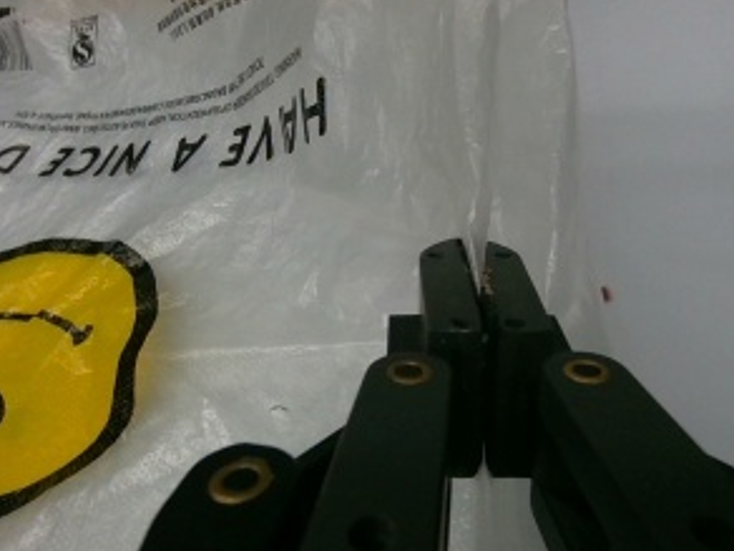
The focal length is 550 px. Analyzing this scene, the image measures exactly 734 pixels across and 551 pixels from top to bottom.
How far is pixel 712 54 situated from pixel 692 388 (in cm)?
11.0

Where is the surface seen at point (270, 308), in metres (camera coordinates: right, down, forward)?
(-0.027, 0.009, 0.159)

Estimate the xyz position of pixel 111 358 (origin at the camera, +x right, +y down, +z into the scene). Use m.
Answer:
(-0.073, 0.024, 0.164)

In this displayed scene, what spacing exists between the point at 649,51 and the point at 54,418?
210mm

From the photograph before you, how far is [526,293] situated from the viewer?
87 mm

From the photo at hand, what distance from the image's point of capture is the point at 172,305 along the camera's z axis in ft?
0.56

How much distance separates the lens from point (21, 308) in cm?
18.7

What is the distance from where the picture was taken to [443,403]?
0.07 m

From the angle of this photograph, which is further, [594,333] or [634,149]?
[634,149]

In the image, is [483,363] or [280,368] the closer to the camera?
[483,363]

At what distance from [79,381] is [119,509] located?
0.04 metres

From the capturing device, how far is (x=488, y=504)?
89 millimetres

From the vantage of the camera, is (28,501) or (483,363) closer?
(483,363)

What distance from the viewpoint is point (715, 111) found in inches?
5.74

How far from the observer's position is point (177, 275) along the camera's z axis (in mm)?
177

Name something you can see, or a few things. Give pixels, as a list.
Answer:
- plastic bag (260, 220)

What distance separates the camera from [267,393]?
0.439 ft
